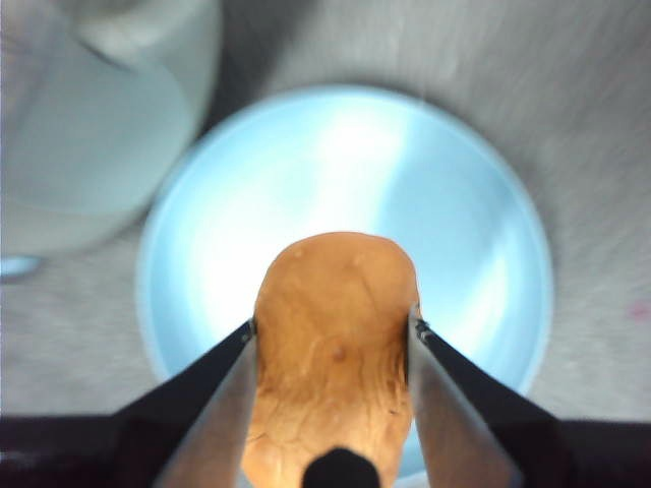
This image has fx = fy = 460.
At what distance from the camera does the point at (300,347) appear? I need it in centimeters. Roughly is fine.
12
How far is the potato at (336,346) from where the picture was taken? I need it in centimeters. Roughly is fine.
12
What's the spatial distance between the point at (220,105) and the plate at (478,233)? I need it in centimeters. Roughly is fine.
16
